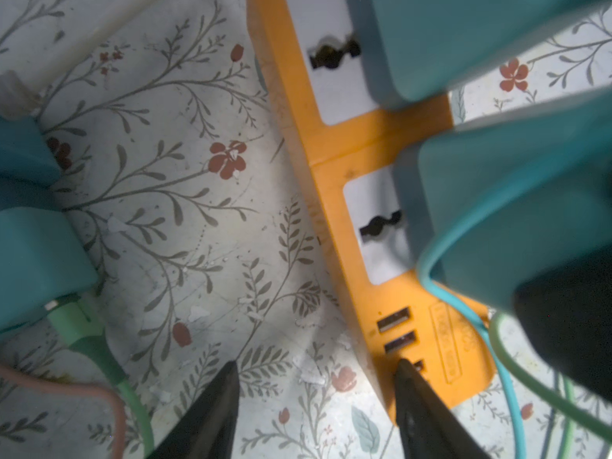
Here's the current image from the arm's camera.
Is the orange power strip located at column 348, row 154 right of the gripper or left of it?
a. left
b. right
b
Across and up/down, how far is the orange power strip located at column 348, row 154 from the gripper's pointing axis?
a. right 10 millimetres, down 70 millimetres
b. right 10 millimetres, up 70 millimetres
b
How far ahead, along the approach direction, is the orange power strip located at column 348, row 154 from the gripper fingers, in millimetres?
18 millimetres
